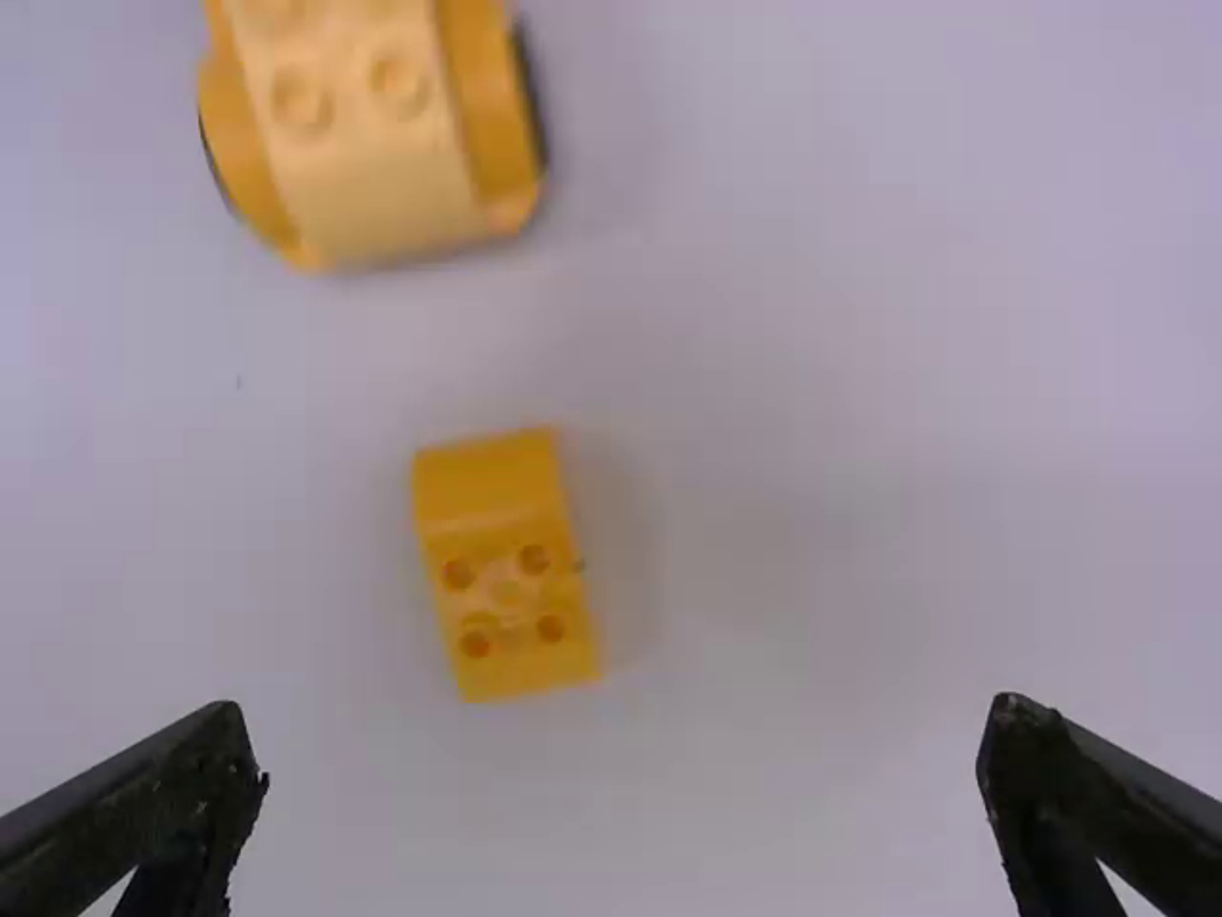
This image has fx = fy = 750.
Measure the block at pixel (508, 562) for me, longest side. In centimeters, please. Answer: about 5.6 cm
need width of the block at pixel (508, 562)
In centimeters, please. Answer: about 3.0 cm
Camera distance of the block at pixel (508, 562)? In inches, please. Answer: about 6.0 in
